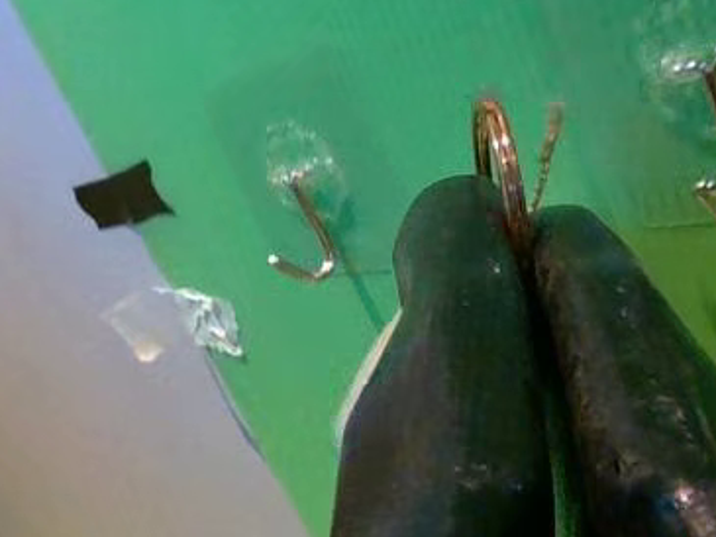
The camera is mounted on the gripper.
1. What is the distance between the camera and the spot at (652,179) (cm)? Reply in plain English.
Approximately 14.6 cm.
2. Which of these two is further from the camera: the spot at (624,477), the spot at (697,71)? Reply in plain English.
The spot at (697,71) is further.
3. I wonder if the spot at (450,324) is further away from the camera than the spot at (246,343).
no
